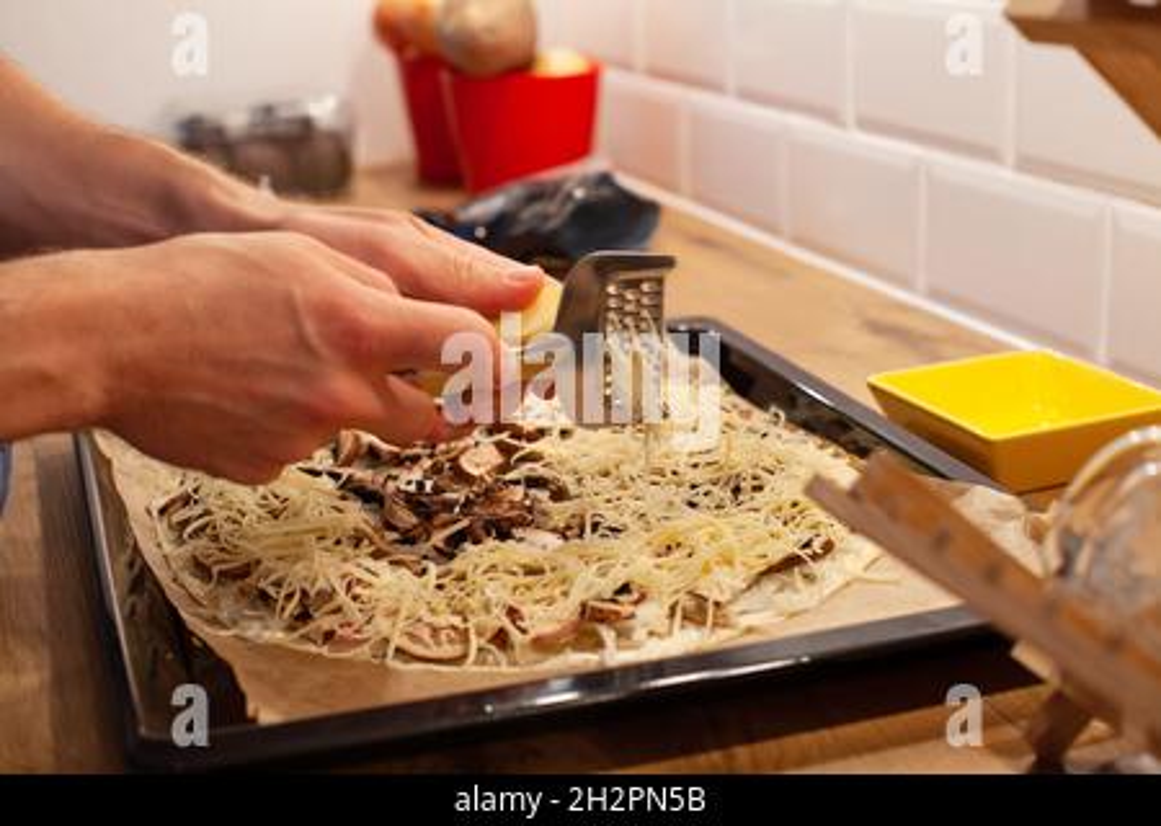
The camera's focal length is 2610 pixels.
The true width of the metal cheese grater is 0.06 m.
The true length of the parchment paper, not its pixel size, is 0.39 m.
Between the red container at x=519, y=122 and the parchment paper, the one that comes first in depth is the parchment paper.
In terms of distance to the camera, between the black baking tray at x=248, y=744 and the metal cheese grater the larger belongs to the metal cheese grater.
For the red container at x=519, y=122, the width is 0.12 m.
